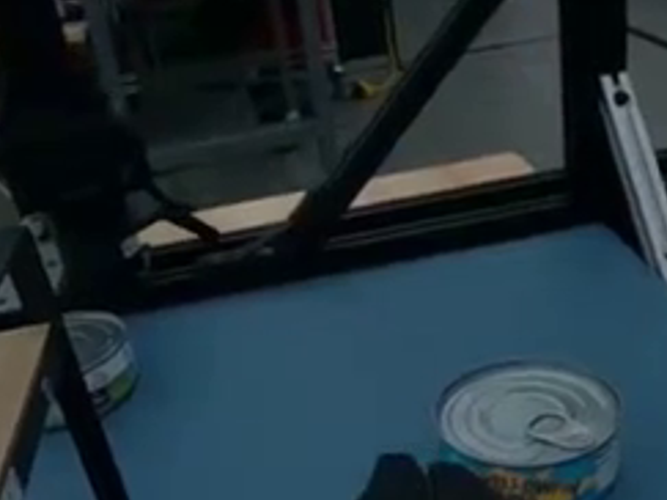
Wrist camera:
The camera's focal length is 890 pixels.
Point (111,9) is how far from the camera?
Options: 18 feet | 9 feet
9 feet
Point (264,342) is how far from the camera? Give it in feet. No need to be exact.
2 feet.
Point (155,127) is how far from the camera?
Options: 11 feet | 6 feet | 39 feet | 20 feet
11 feet
Point (478,119) is how far from the camera?
Options: 11 feet | 2 feet | 5 feet | 1 foot
11 feet
Point (248,42) is how far from the camera?
Options: 11 feet | 5 feet
11 feet
Point (215,72) is how far from the camera?
Options: 11 feet | 5 feet
11 feet
Point (478,119) from point (215,72), distance?
Options: 3 feet | 2 feet
3 feet
